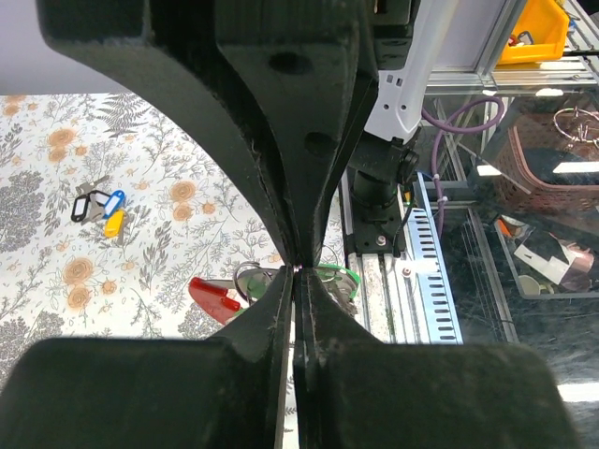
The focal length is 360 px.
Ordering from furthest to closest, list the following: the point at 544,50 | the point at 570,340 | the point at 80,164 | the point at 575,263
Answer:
the point at 544,50 → the point at 80,164 → the point at 575,263 → the point at 570,340

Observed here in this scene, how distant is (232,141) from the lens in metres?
0.086

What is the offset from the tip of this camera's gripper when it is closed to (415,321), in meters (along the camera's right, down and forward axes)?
(0.146, 0.097, 0.305)

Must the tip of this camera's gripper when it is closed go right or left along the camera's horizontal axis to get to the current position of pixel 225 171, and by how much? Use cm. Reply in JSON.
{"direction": "left", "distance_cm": 1.8}

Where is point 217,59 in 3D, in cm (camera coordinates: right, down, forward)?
(-1.5, -3.0, 6.4)

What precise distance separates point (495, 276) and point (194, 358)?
1.740 feet

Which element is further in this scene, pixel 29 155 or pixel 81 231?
pixel 29 155

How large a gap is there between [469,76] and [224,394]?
2.689 ft

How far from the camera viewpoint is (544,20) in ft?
2.351

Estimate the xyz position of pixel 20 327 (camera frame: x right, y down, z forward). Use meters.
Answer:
(-0.356, 0.125, 0.455)

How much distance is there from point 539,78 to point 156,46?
0.861 meters

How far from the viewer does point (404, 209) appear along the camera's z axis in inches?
21.45

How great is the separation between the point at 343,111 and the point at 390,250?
1.463 feet

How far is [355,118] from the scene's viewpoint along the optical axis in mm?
134

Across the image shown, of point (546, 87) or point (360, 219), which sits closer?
point (360, 219)

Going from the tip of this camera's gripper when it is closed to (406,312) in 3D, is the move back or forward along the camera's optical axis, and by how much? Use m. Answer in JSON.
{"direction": "forward", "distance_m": 0.311}

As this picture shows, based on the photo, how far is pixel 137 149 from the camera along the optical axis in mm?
615

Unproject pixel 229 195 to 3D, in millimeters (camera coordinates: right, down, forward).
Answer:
(-111, -53, 561)

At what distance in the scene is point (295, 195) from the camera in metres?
0.108

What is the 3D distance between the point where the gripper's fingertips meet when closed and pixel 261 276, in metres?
0.021

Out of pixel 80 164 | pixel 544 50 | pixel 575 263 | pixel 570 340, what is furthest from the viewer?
pixel 544 50

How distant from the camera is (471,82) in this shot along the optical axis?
70.0cm

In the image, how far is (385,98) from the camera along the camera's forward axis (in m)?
0.381

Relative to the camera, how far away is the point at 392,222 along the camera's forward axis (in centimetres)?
52.1

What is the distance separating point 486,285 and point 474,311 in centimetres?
4.3

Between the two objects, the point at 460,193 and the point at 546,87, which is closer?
the point at 460,193

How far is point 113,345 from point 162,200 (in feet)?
1.845
